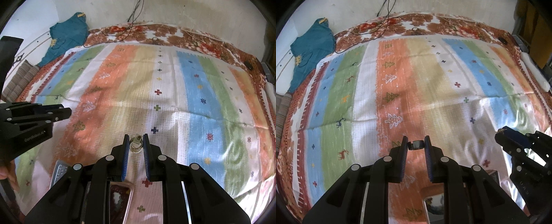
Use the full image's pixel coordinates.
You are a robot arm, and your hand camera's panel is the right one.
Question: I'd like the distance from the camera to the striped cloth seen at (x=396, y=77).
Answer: 29 cm.

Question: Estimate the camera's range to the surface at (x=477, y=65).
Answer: 33 cm.

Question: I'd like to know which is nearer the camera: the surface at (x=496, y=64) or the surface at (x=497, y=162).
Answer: The surface at (x=497, y=162).

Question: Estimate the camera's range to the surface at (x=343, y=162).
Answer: 18 cm.

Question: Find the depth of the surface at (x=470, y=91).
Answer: 27 cm.

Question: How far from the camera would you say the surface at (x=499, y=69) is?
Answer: 35 cm.

